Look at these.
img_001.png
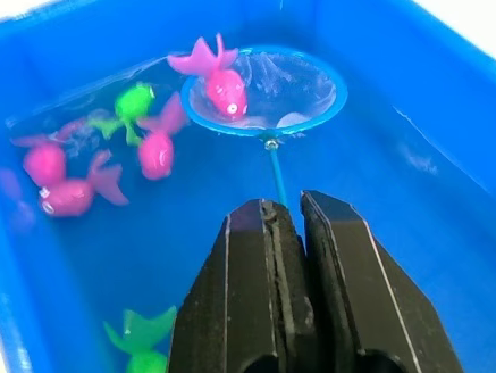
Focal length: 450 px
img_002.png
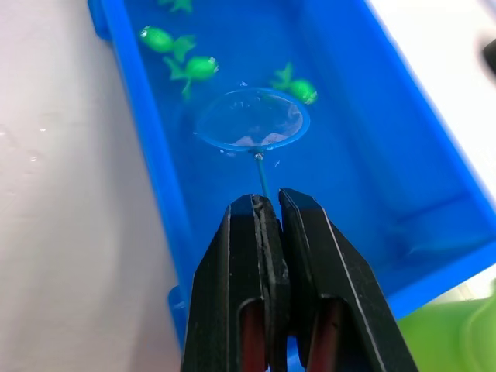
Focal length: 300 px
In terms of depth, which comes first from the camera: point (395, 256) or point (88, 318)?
point (88, 318)
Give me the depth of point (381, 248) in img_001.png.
70 millimeters
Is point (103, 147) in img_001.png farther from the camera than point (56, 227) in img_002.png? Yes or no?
yes
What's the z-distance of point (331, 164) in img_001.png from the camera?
206 millimeters
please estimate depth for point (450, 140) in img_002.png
200 millimeters
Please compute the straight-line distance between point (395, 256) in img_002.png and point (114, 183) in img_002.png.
198 millimeters
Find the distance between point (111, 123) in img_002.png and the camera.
206 millimeters
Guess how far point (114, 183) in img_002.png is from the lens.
193 millimeters
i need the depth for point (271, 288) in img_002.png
58 millimeters
